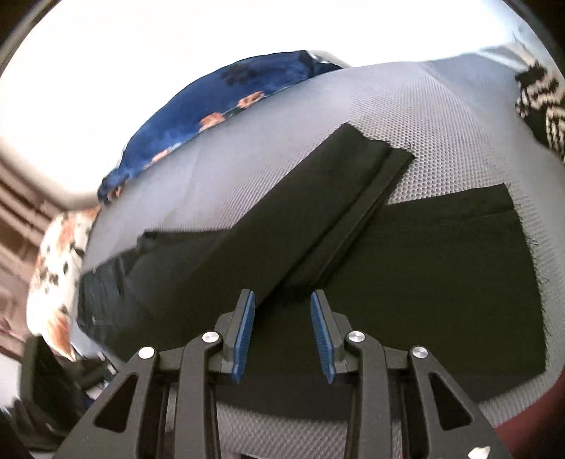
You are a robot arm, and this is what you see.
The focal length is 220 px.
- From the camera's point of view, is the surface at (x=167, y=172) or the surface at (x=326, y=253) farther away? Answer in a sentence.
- It's the surface at (x=167, y=172).
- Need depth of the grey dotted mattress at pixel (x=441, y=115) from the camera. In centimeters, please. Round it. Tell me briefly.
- Looks like 22 cm.
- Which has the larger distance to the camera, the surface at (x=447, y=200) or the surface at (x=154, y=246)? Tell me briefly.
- The surface at (x=154, y=246), I'd say.
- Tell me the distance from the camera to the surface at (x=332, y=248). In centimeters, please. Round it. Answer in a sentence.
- The depth is 20 cm.
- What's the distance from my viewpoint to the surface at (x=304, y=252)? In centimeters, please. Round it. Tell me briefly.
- About 20 cm.
